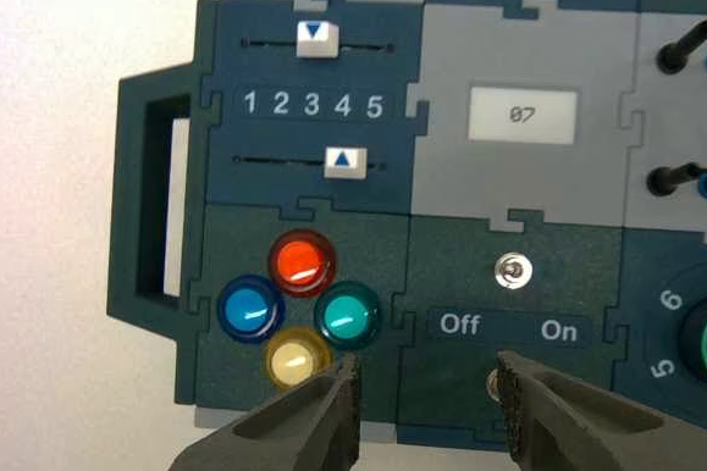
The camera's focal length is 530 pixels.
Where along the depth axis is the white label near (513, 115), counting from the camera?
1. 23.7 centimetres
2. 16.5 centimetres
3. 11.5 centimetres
1
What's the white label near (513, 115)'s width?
2.3 centimetres.
